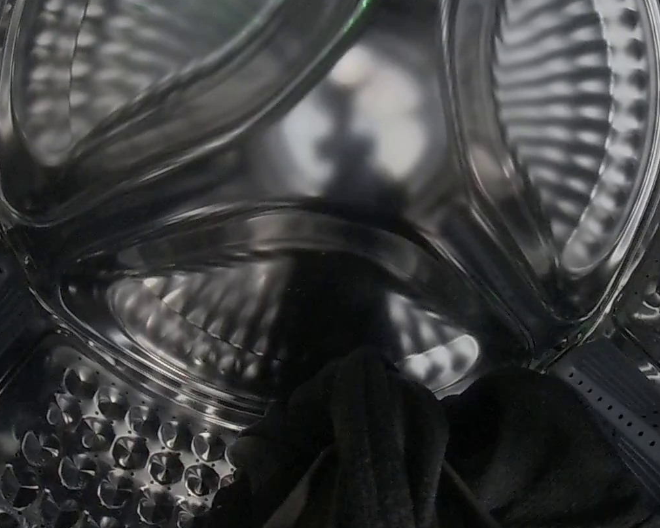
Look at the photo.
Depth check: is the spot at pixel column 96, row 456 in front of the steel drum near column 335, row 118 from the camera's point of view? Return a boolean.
false
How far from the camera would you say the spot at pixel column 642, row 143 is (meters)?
That's 0.19 m.
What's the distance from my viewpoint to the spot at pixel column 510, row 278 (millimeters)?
That's 222 mm.
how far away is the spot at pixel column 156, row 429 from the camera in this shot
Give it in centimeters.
23 cm or so.
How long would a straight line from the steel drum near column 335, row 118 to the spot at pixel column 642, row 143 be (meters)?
It comes to 0.24 m.
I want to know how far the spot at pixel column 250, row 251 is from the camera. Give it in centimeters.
About 20 cm.
